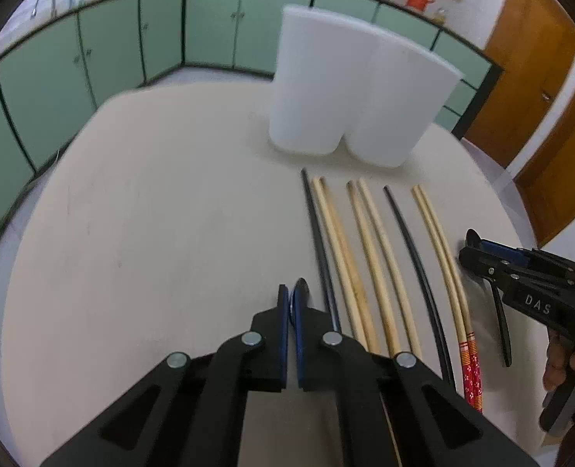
In camera coordinates, the spot at pixel 392,88 has a depth of 14.3 cm.
Relative to the camera, the spot at pixel 162,61 sits at a depth of 119.2 cm.
The distance between the lens and the spot at pixel 202,364 is 7.0 cm.
